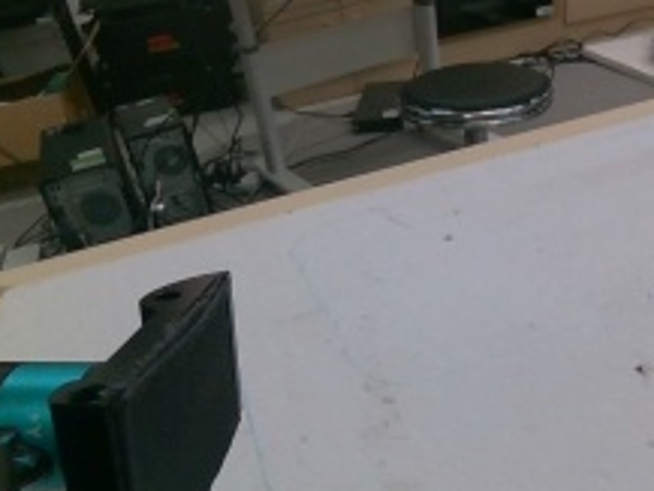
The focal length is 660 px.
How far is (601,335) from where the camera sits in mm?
304

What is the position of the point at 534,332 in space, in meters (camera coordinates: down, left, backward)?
(0.044, -0.104, -0.315)

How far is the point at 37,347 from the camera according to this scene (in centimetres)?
38.5

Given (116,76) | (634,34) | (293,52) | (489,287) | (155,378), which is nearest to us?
(155,378)

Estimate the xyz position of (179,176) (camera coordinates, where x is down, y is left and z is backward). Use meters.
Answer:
(-0.176, 0.374, -1.757)

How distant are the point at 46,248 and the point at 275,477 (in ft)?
5.434

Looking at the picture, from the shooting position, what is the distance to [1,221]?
7.373 feet

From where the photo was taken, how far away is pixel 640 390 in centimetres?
26.9

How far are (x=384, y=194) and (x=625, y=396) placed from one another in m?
0.248

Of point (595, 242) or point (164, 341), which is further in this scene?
point (595, 242)

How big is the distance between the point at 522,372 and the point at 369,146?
6.598 ft

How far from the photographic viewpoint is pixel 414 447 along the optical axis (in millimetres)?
267

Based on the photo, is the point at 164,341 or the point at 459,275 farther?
the point at 459,275

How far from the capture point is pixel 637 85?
2476 mm

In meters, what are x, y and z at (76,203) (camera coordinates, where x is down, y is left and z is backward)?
(-0.089, 0.539, -1.504)

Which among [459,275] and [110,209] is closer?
[459,275]

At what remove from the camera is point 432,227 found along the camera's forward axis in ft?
1.390

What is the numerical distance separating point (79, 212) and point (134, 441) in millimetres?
1539

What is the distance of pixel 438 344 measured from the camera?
32.2 centimetres

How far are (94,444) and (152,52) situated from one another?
9.119ft

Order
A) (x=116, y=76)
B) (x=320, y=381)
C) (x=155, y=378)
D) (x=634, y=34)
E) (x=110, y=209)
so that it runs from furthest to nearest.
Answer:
1. (x=634, y=34)
2. (x=116, y=76)
3. (x=110, y=209)
4. (x=320, y=381)
5. (x=155, y=378)

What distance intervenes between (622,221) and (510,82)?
3.300 ft

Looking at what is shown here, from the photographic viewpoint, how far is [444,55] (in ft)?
9.473
